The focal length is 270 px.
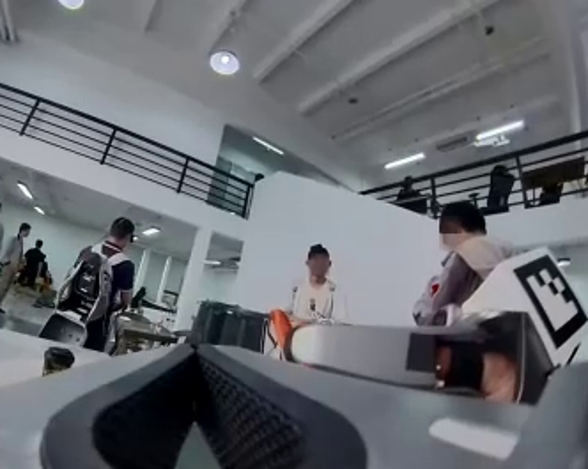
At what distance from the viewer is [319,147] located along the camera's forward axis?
22.751ft

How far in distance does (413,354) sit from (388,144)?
7944 mm

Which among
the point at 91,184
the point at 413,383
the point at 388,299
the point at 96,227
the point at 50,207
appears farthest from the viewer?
the point at 96,227

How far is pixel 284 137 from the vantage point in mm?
6151

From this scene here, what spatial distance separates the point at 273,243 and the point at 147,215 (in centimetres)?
238.0

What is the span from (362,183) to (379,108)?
2.38m

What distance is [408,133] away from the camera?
678.4 centimetres

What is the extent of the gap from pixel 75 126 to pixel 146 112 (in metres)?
1.36

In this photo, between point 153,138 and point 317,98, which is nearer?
point 153,138

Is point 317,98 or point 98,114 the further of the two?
point 317,98

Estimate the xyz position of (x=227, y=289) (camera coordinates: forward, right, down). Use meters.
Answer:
(6.390, -1.571, 1.371)

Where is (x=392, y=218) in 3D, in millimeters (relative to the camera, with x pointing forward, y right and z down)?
(3263, 1156, -177)

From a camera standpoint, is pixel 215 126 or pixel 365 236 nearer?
pixel 365 236

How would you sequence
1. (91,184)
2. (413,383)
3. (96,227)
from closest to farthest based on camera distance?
(413,383) → (91,184) → (96,227)

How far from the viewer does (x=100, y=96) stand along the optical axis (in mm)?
3508

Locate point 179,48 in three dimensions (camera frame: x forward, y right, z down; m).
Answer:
(4.400, -2.081, -3.872)

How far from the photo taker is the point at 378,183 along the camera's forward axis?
26.760 feet

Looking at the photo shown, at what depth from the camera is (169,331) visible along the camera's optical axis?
8.634 ft

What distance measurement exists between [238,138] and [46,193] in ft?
14.68

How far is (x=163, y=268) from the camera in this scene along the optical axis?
5.93 m

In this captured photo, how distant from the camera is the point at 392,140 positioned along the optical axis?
7127mm

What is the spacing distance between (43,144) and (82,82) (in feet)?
4.67

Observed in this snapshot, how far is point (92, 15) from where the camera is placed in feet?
9.97
